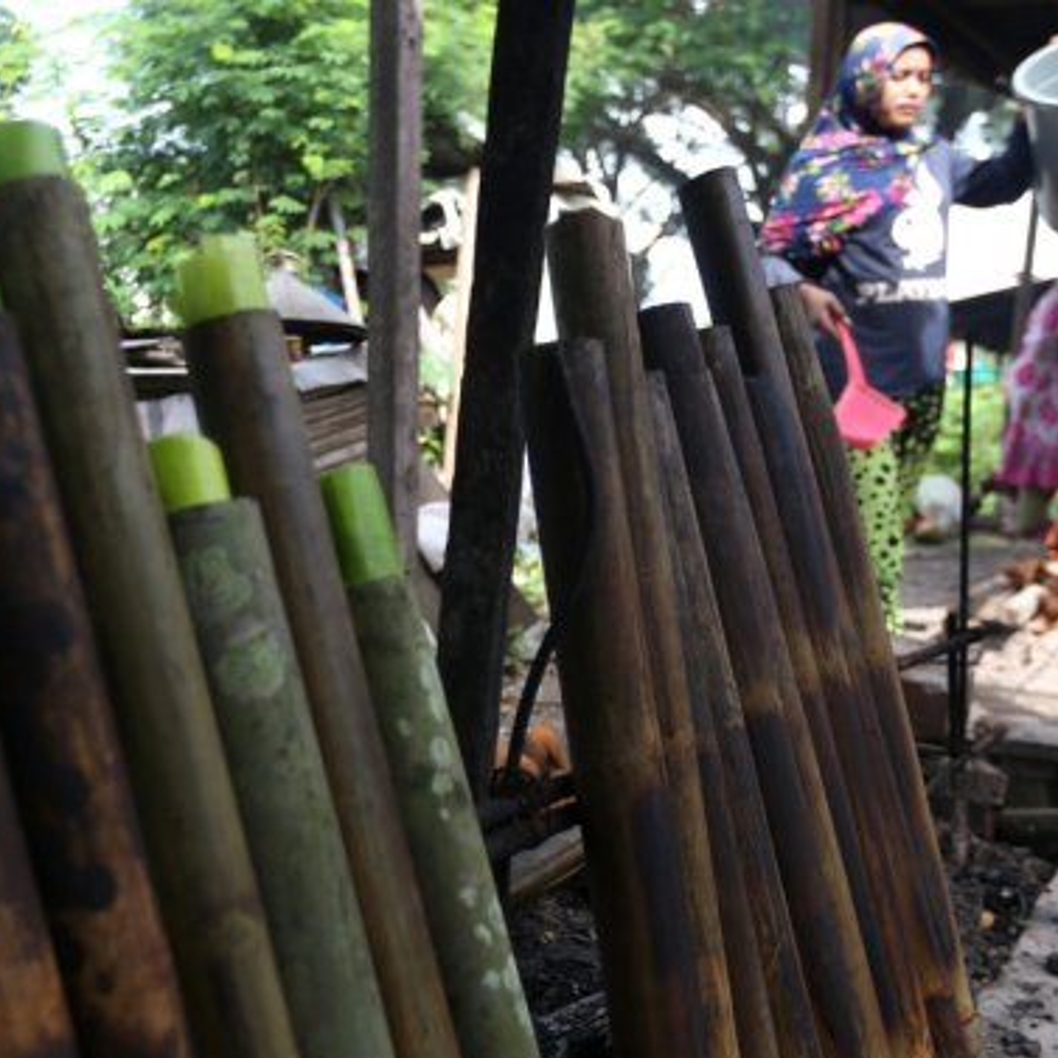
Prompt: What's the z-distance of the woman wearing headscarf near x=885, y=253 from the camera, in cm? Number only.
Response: 363.7

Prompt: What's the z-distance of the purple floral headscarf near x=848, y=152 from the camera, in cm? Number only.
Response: 364.6

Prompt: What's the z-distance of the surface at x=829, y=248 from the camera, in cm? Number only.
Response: 367.8

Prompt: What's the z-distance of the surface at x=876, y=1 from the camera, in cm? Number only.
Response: 516.7

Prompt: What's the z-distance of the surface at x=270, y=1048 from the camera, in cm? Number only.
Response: 162.9

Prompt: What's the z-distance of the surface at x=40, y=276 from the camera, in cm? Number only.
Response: 162.7

